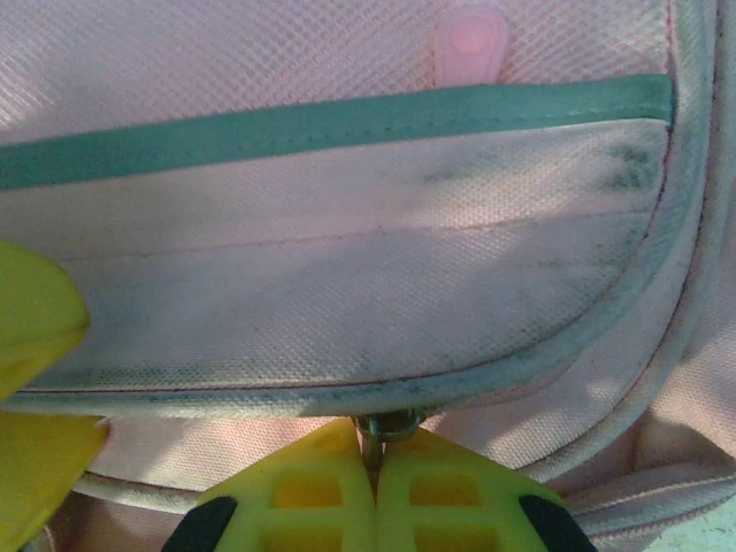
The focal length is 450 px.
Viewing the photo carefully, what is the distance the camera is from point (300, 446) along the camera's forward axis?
0.079 m

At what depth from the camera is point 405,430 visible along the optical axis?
79mm

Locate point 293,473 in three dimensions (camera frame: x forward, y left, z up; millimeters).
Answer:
(71, 12, -31)

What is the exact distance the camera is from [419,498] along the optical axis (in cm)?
7.0

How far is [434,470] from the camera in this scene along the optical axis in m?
0.071

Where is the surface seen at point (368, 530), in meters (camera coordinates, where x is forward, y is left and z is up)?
(0.057, 0.000, -0.032)

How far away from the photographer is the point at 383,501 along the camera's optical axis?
0.205 feet

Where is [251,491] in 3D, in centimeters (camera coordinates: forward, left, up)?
(6.5, 1.7, -3.1)

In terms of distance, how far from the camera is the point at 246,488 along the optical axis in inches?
2.60

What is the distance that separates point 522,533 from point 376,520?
1.8cm

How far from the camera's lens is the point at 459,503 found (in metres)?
0.070

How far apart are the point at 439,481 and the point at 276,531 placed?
0.087 feet

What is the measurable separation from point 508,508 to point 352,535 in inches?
0.84

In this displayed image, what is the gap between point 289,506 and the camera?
0.069m

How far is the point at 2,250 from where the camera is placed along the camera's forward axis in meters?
0.068
